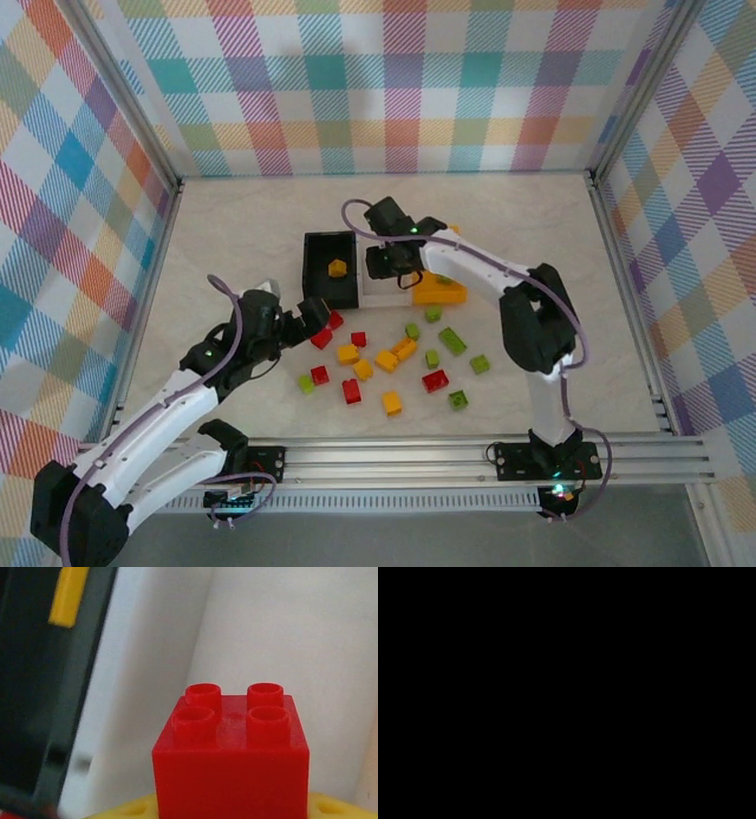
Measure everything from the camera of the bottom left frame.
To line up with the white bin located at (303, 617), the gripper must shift right.
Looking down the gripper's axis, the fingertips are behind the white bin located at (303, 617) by 11 centimeters.
